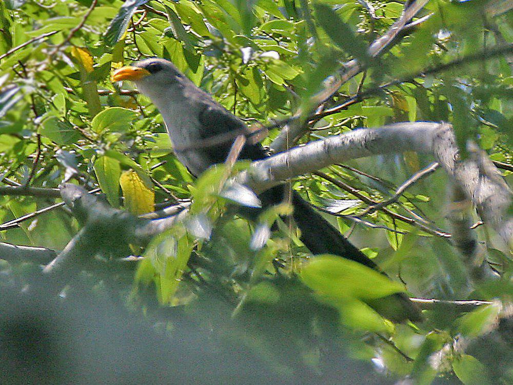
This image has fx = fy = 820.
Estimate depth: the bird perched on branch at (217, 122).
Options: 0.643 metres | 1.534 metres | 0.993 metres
0.643 metres
